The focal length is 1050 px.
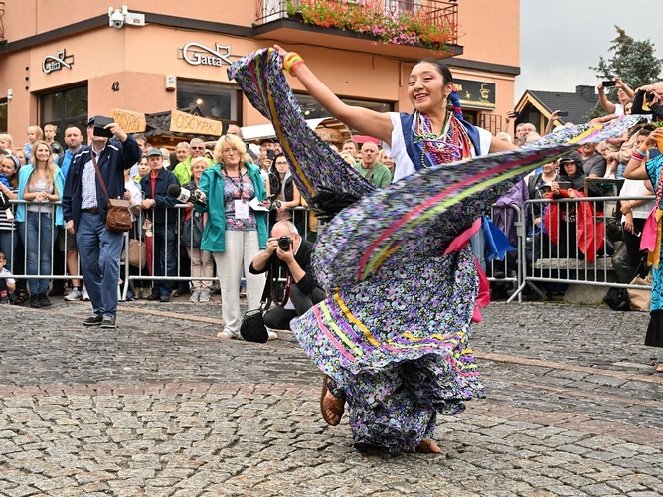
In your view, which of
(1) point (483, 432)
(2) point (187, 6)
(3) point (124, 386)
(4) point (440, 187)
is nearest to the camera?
(4) point (440, 187)

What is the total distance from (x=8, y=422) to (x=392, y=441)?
210 cm

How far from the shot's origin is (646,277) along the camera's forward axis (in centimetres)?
1216

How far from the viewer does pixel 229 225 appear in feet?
34.0

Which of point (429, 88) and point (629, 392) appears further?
point (629, 392)

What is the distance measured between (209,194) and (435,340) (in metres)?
6.00

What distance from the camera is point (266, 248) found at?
9.55 metres

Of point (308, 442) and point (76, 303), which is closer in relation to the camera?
point (308, 442)

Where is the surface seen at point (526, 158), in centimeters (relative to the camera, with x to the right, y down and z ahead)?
(88, -40, 474)

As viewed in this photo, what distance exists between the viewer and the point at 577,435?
561 centimetres

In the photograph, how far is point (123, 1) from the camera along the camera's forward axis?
23.3 meters

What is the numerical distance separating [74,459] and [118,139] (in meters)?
6.08

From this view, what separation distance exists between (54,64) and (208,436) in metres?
21.7

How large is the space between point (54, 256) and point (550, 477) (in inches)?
419

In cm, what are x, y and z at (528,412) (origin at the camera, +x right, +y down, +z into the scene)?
(118, 98, 630)

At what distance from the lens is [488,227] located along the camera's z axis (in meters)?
5.60

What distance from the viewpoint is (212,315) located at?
1242 centimetres

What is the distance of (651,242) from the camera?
8340 mm

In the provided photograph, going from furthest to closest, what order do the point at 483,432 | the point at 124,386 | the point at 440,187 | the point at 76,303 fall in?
1. the point at 76,303
2. the point at 124,386
3. the point at 483,432
4. the point at 440,187

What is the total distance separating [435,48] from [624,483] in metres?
23.5

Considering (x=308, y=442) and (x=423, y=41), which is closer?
(x=308, y=442)

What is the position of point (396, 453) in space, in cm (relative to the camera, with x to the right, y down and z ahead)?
(31, 98, 505)

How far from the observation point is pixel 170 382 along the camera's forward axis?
709 centimetres
